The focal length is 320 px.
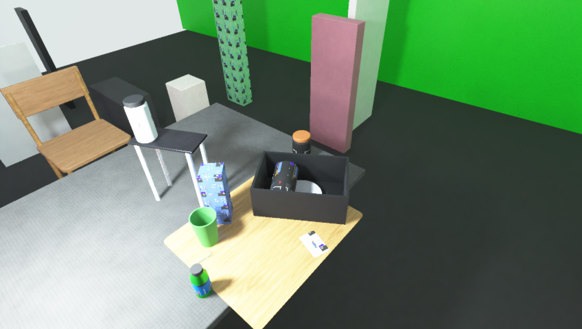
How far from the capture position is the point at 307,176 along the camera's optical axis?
1.16m

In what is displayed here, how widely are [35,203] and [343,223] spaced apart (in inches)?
42.26

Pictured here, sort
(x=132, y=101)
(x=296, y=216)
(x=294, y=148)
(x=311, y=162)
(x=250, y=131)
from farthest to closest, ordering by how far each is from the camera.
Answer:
(x=250, y=131) > (x=294, y=148) > (x=311, y=162) > (x=296, y=216) > (x=132, y=101)

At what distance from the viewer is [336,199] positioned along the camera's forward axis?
3.115 ft

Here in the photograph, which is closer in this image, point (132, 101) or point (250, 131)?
point (132, 101)

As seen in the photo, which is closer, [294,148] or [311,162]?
[311,162]

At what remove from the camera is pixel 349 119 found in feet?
8.11

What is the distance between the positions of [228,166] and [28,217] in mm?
684

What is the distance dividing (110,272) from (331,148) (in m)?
2.06

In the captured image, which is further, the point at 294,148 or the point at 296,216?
the point at 294,148

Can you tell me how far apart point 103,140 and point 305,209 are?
1674 mm

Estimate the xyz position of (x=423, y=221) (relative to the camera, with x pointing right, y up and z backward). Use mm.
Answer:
(864, -373, -2072)

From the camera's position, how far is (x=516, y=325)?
1.56 metres

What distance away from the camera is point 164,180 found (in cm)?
120.0

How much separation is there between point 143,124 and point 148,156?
17.52 inches

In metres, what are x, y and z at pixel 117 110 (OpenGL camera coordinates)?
(-1.391, 0.432, -2.556)

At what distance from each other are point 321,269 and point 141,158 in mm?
1210

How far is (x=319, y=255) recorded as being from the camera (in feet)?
3.04

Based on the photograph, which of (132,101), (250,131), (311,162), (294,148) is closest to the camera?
(132,101)

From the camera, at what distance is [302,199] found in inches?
38.13

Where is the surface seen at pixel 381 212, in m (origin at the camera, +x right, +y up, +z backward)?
(0.608, -0.321, -2.145)

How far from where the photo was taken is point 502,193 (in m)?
2.25

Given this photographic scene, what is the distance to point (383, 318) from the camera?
1.60 meters
